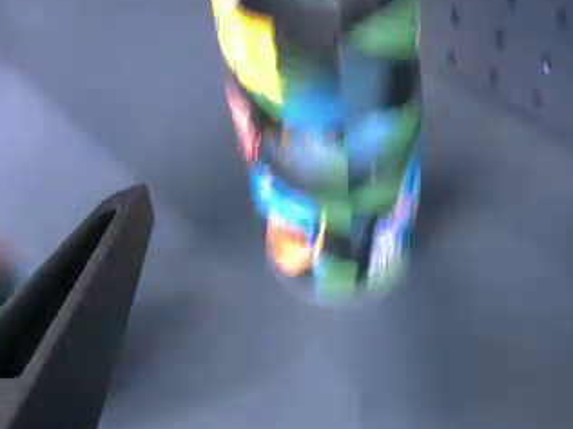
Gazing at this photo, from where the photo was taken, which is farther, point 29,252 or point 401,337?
point 29,252

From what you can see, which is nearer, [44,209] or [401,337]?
[401,337]

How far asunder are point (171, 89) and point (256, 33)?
7.69 inches

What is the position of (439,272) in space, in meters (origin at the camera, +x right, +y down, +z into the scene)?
(0.064, 0.025, 0.247)

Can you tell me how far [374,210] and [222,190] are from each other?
0.11 m

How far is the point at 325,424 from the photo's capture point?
0.22 metres

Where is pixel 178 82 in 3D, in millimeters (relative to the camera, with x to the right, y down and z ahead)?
(-58, -72, 332)

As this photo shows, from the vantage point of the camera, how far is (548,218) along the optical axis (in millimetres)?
256

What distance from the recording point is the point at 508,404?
0.699ft

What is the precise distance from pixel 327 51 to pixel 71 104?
0.23m

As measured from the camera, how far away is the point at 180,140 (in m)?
0.31

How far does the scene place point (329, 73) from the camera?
14.6 centimetres

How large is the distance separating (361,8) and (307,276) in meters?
0.12

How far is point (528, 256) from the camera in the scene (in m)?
0.25

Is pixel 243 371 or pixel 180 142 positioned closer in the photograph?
pixel 243 371

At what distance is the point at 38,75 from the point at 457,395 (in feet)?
0.93

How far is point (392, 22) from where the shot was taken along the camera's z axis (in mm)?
143

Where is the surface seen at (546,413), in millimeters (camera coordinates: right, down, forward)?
(95, 73, 210)

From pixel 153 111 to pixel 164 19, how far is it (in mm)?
77

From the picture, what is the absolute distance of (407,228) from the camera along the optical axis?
0.704ft

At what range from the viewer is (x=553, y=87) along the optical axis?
0.27 m
